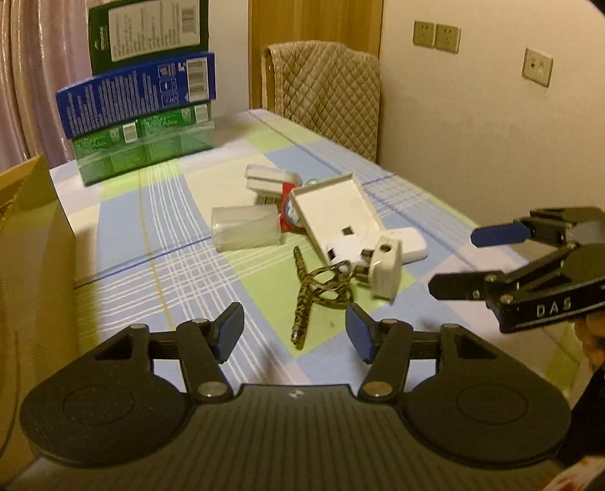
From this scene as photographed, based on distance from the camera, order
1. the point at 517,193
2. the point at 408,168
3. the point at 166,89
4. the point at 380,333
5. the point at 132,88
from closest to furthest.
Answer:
the point at 380,333 < the point at 132,88 < the point at 166,89 < the point at 517,193 < the point at 408,168

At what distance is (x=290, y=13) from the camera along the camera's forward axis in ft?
1.916

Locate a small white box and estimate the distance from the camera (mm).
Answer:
[270, 179], 322 mm

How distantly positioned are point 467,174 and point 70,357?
989mm

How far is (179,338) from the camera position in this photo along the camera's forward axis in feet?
0.282

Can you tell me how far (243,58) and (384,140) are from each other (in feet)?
1.958

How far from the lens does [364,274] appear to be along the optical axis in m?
0.251

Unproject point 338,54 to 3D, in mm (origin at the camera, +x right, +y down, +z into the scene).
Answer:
(122, -542, 695)

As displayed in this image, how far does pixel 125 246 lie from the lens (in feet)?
0.960

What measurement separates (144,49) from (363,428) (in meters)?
0.510

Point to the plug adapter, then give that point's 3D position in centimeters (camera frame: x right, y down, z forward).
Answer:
[383, 270], at (6.9, 2.4, 21.8)

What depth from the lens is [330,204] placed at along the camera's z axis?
306mm

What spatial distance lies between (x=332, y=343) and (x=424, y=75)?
89.2cm

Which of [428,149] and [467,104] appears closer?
[467,104]

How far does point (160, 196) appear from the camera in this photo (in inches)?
14.82

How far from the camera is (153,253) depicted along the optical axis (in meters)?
0.287

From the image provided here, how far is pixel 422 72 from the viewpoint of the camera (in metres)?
0.735

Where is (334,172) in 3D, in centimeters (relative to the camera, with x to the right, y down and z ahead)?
(6.0, -10.7, 44.1)
